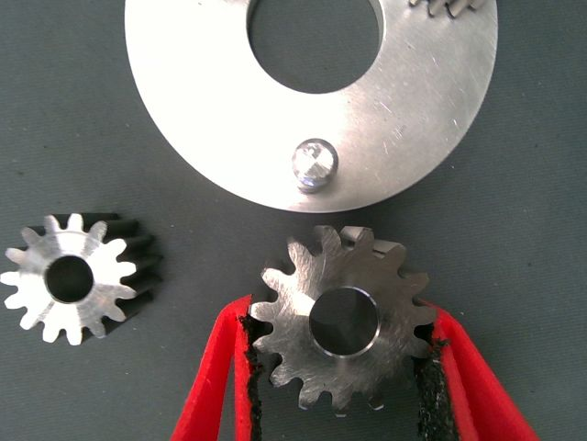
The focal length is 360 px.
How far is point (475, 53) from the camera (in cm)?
13.6
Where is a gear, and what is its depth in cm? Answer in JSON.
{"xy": [365, 266], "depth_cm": 7.9}
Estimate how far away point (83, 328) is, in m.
0.114
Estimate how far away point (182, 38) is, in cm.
13.1
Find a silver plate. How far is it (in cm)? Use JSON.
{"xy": [235, 123], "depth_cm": 13.3}
